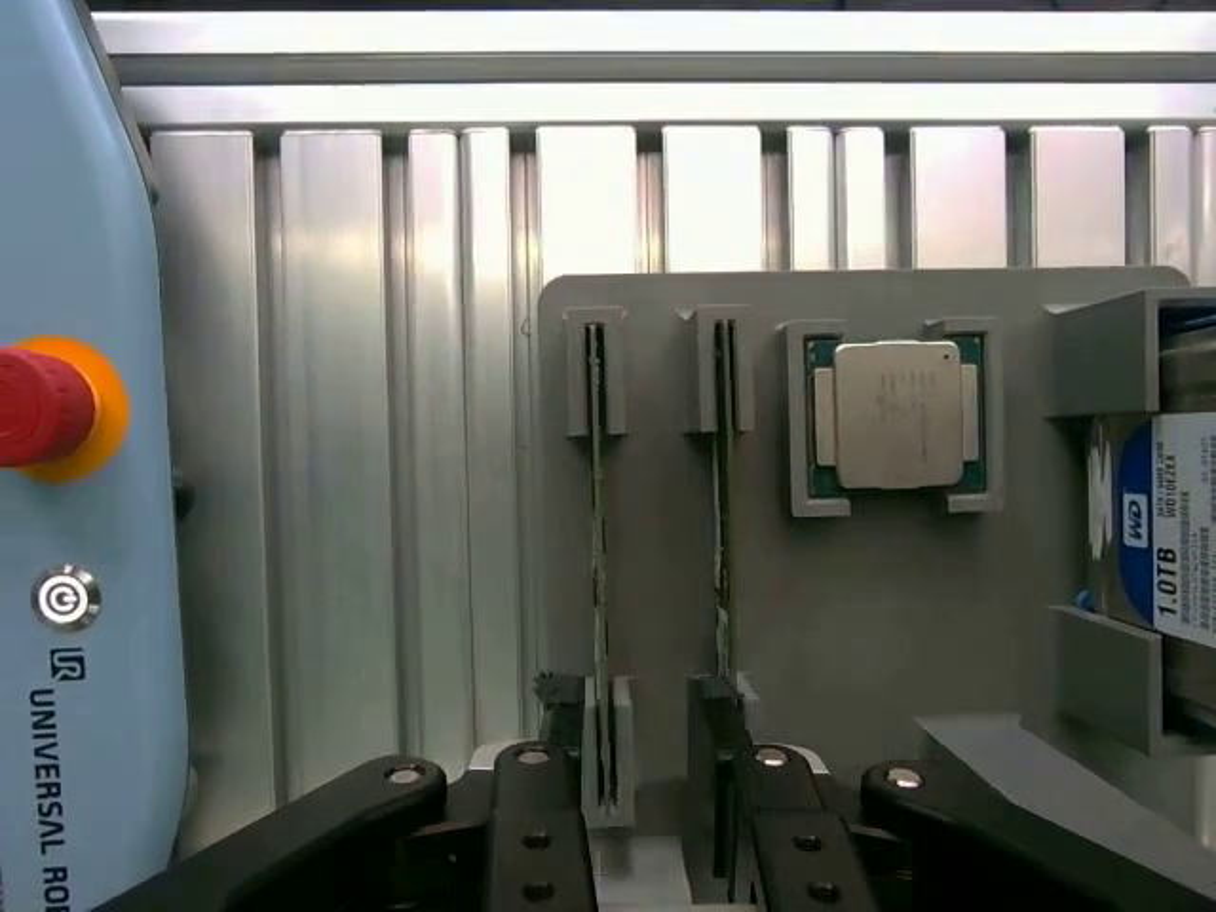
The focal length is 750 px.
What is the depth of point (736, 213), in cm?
23.7
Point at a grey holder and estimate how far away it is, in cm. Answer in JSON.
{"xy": [855, 629], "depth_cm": 23.3}
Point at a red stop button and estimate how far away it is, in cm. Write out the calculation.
Location: (38, 403)
Edge pixels: (48, 356), (48, 462)
Size in pixels = 462 - 356 = 106 px
Actual size: about 2.6 cm
Depth = focal length * actual size / size in pixels = 750 * 2.6 / 106 = 18.4 cm
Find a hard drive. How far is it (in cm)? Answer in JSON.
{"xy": [1163, 523], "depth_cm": 19.9}
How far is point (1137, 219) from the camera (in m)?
0.245
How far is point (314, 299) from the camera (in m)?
0.232
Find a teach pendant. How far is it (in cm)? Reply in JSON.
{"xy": [76, 572], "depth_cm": 19.4}
